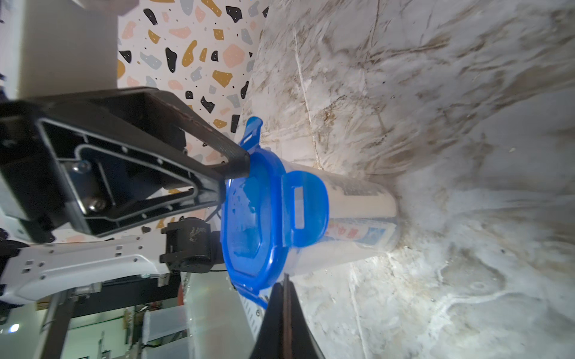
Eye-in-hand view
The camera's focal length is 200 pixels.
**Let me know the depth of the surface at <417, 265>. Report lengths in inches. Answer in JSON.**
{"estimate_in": 6.9}

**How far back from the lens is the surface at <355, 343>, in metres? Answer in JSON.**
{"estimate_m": 0.213}

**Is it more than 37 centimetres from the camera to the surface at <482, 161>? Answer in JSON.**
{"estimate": false}

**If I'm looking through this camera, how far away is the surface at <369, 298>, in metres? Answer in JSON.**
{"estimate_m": 0.206}

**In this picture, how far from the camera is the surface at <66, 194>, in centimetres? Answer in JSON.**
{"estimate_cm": 9.9}

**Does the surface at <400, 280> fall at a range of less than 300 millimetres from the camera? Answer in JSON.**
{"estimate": true}

